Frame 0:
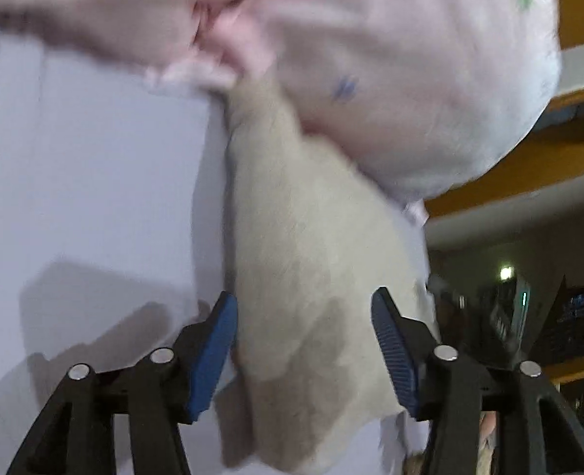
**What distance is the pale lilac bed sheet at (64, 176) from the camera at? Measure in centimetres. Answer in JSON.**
{"value_cm": 10.4}

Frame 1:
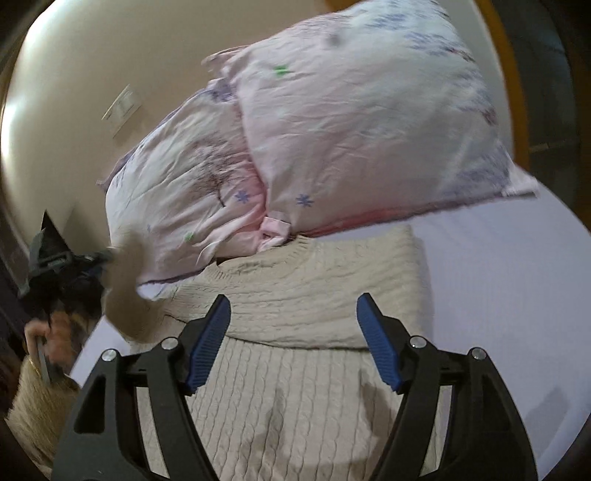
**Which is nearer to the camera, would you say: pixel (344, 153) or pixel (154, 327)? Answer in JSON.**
{"value": "pixel (344, 153)"}

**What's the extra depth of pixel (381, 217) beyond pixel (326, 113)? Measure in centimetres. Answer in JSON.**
{"value_cm": 6.7}

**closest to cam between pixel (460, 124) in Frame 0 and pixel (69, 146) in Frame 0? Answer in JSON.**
{"value": "pixel (69, 146) in Frame 0"}

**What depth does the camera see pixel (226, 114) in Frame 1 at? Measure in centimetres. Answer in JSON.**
{"value_cm": 34.6}

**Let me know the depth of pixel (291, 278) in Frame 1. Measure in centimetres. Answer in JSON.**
{"value_cm": 30.5}

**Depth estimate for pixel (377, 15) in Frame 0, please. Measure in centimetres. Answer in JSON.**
{"value_cm": 14.4}

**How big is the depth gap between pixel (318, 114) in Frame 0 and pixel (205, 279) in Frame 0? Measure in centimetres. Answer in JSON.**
{"value_cm": 6.3}

